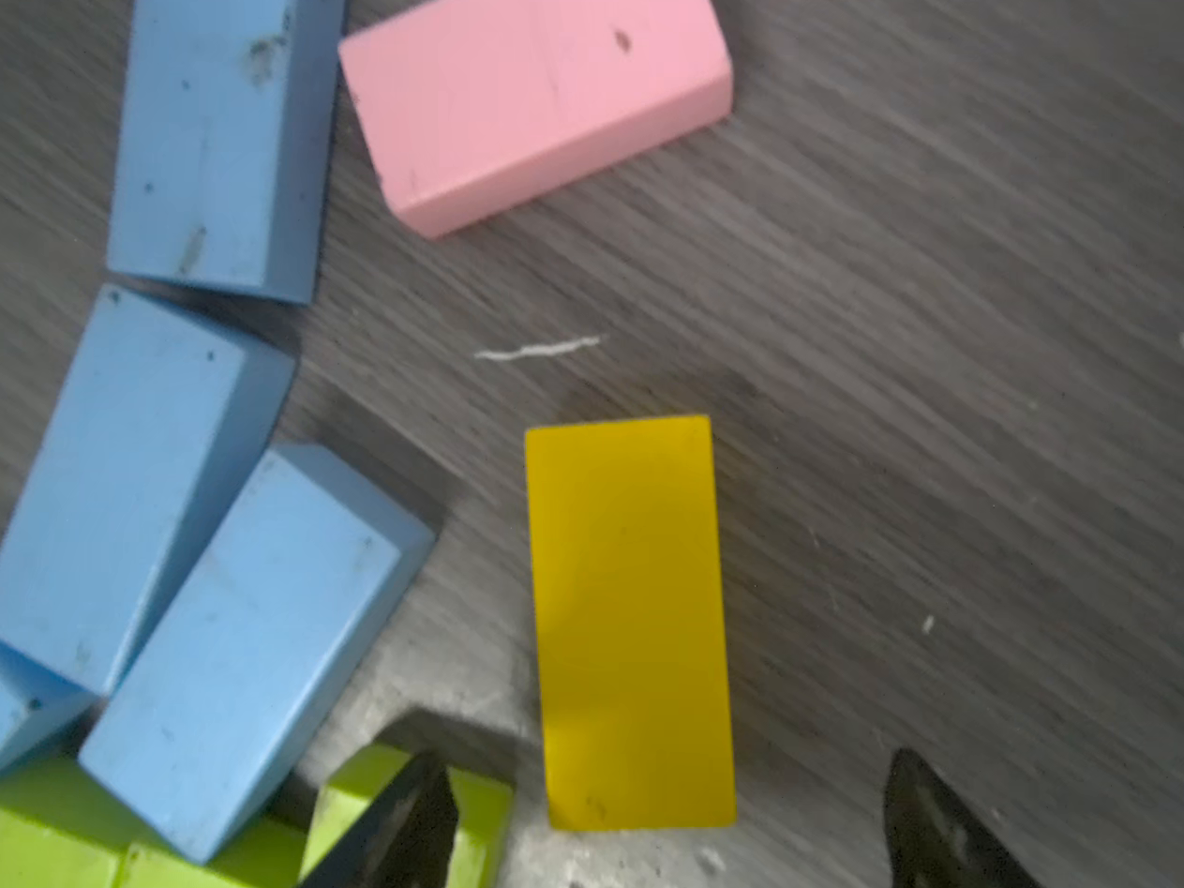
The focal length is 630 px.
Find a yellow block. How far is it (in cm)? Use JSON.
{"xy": [624, 537], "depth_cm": 9.1}
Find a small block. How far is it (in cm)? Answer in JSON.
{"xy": [562, 65], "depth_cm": 10.1}
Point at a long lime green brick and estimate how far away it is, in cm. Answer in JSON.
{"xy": [487, 799], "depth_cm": 10.9}
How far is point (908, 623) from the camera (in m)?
0.11
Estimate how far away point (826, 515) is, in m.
0.11
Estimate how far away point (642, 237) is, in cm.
11.5
